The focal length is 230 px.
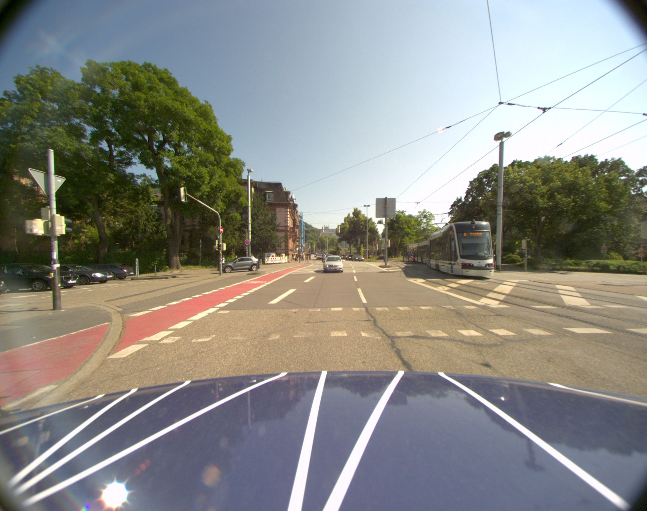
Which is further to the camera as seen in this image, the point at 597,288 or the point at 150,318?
the point at 597,288

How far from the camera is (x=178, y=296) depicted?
10132mm

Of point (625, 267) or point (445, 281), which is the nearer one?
point (445, 281)

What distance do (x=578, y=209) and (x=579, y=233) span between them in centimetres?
2811

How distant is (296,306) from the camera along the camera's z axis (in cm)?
737

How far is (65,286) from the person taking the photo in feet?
42.3

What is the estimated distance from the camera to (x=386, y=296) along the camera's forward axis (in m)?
9.23

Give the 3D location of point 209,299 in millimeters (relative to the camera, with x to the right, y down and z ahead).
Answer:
(-4403, 1591, 8654)

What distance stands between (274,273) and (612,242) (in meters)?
57.4

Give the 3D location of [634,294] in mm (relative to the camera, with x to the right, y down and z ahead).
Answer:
(12609, 1477, 9242)

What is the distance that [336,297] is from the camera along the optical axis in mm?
9240

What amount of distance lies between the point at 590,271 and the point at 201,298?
39.6m

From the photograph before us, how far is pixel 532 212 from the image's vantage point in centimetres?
2598

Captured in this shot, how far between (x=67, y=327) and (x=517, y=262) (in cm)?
4241

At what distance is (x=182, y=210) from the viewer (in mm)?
24065

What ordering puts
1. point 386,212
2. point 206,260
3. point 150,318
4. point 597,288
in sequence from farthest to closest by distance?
point 206,260
point 386,212
point 597,288
point 150,318

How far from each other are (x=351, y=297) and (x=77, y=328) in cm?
790

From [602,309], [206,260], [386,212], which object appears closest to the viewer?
[602,309]

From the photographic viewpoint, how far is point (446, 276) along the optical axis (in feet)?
58.2

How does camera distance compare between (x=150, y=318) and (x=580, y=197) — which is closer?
(x=150, y=318)

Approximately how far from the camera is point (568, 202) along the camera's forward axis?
23.3 m

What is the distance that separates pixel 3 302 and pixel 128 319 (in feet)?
29.4

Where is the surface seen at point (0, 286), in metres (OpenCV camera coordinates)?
(-14.76, 1.29, 10.34)
